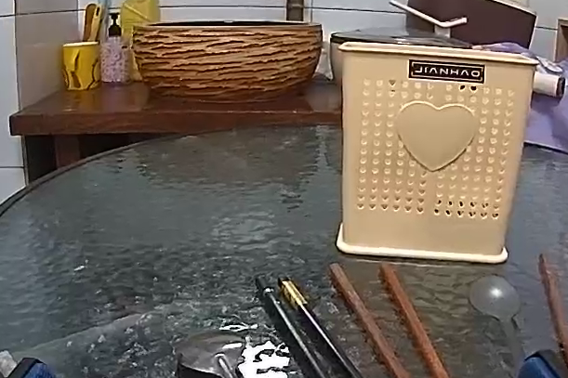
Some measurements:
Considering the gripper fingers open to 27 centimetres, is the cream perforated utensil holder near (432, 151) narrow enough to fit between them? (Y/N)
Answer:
Y
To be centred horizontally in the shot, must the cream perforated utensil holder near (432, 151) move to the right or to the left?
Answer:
left
